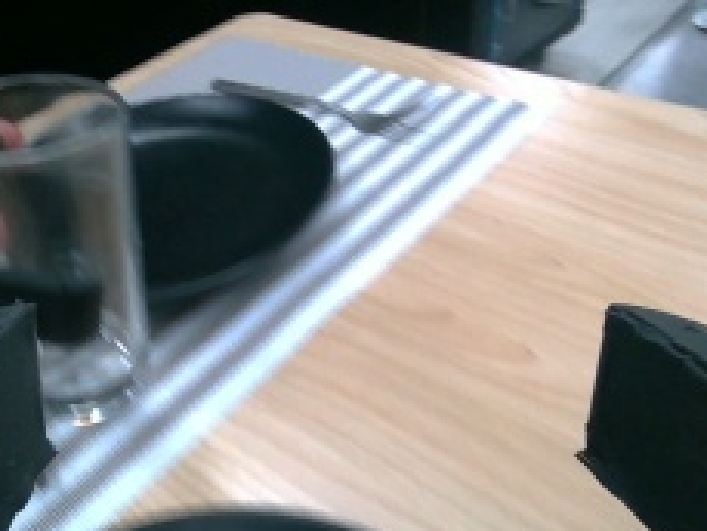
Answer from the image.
Depth estimate for the surface at [344, 1], please. Answer in m.
Answer:
1.521 m or so.
How far back from the lens is the surface at [316, 529]? Answer in m.
Answer:
0.202 m or so.
What depth would a depth sensor at the camera report for the surface at [236, 307]? Answer in m.
Answer:
That's 0.335 m.
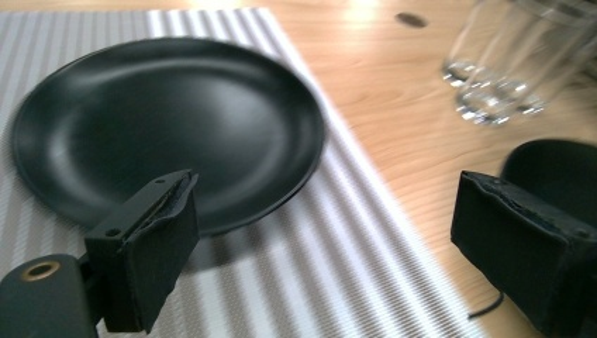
Depth estimate for the surface at [211, 96], please. Answer in m.
Answer:
0.269 m or so.
How far back from the lens is the surface at [127, 188]? Answer in m.
Answer:
0.199 m or so.
What depth would a depth sensor at the camera report for the surface at [299, 80]? Answer in m.
Answer:
That's 0.270 m.
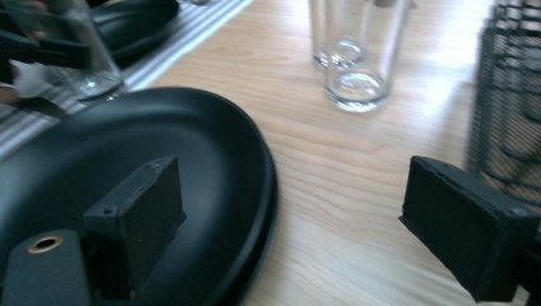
Depth estimate for the surface at [140, 58], please. Answer in m.
Answer:
0.373 m or so.
How far back from the lens is the surface at [305, 228]? Answer in m.
Answer:
0.177 m or so.
What depth would a depth sensor at the camera report for the surface at [457, 45]? Answer in m.
Answer:
That's 0.287 m.
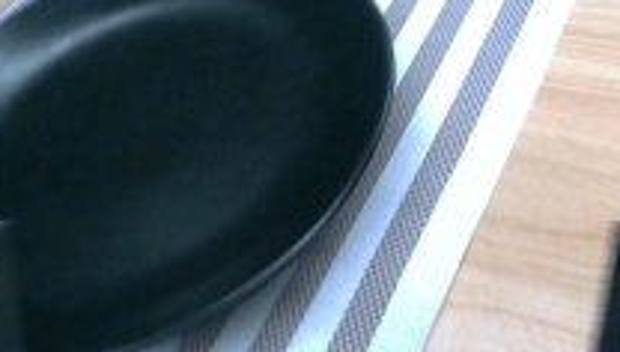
Depth estimate for the surface at [552, 266], please. Answer in m.
Answer:
0.192 m or so.
How far back from the lens is the surface at [233, 201]? Answer in m.
Answer:
0.223 m or so.
What depth would a depth sensor at the camera report for the surface at [28, 192]? Answer in m.
Answer:
That's 0.254 m.
